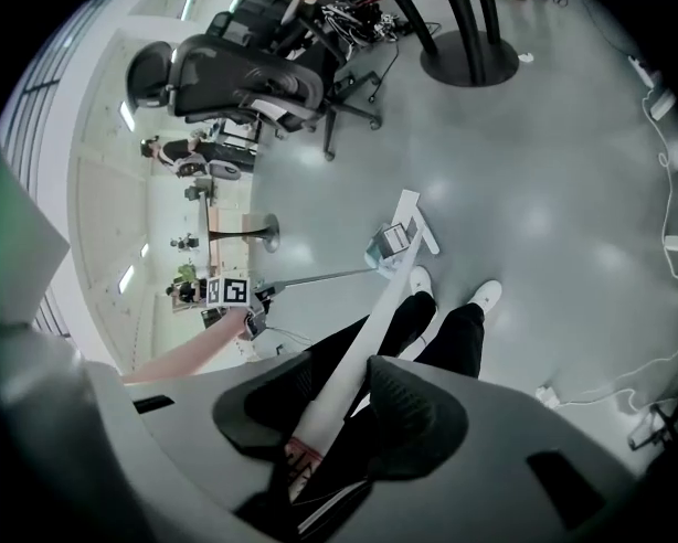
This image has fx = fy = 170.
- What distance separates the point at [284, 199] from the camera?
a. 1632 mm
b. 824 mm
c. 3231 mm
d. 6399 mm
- a
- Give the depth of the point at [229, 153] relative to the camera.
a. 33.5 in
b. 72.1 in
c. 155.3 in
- b
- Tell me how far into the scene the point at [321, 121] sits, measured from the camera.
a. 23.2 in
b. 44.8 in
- b
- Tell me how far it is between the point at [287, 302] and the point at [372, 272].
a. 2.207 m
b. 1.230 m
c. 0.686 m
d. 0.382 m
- b
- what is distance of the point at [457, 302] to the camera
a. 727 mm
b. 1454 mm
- a
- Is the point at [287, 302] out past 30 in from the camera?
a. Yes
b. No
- a
